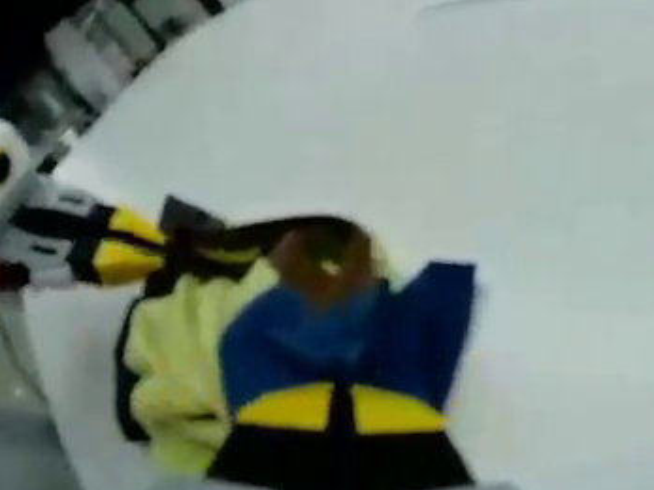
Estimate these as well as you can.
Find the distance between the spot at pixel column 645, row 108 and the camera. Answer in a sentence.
It's 6.4 inches away.
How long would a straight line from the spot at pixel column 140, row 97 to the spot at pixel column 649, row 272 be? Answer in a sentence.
It's about 50.9 inches.
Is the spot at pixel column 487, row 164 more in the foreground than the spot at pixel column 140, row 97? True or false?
true
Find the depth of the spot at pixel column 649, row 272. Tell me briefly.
Close to 4.9 inches.
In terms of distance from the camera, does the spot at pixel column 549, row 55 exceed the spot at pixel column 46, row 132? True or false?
false
